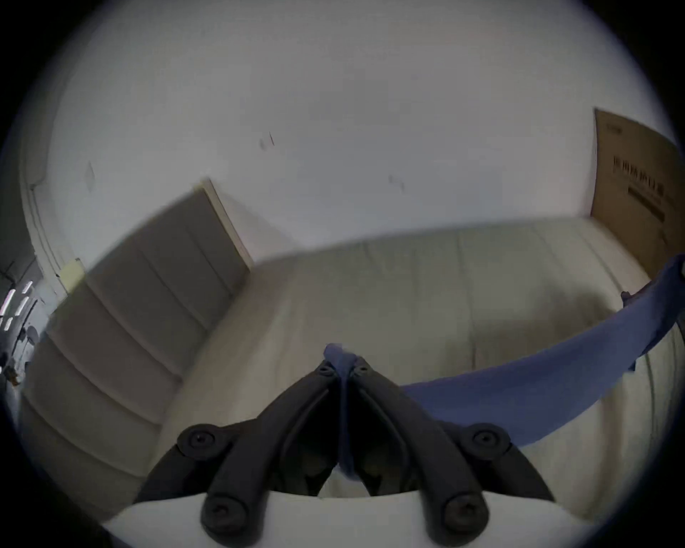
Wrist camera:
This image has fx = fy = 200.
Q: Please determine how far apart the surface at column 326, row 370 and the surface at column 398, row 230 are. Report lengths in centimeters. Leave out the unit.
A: 56.4
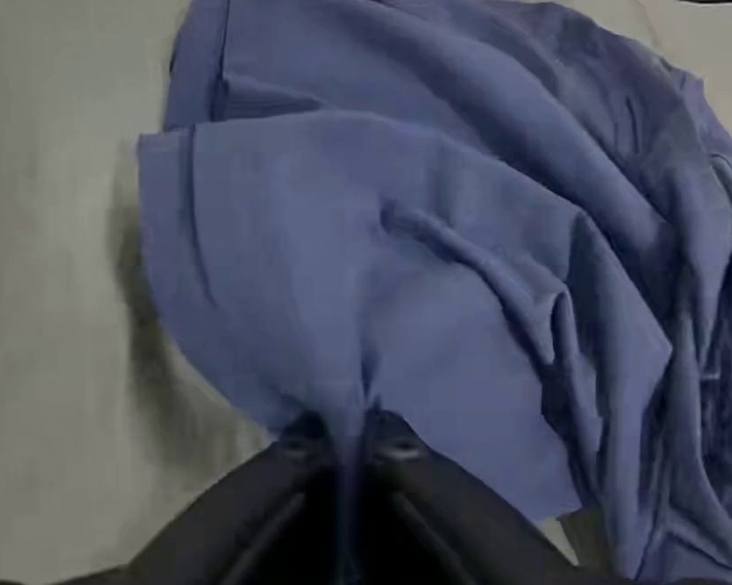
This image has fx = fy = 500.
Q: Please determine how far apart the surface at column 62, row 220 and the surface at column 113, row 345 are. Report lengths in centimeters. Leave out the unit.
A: 5.1
